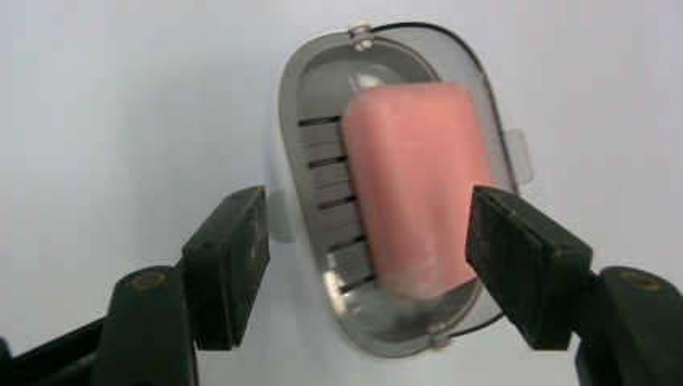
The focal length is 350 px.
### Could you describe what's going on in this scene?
A grey, slotted soap dish with rounded ends lies open on a plain, pale surface, with a pink bar of soap sitting in it. Two dark gripper fingers reach in from the lower left and lower right, on either side of the dish.

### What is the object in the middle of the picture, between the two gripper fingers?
It is an open soap dish with a bar of soap in it.

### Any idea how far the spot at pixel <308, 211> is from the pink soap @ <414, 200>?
Approximately 4.0 cm.

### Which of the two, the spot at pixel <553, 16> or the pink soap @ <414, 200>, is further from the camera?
The spot at pixel <553, 16>.

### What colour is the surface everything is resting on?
The surface is a pale, bluish white.

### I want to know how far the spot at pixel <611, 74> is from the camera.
Approximately 18.3 cm.

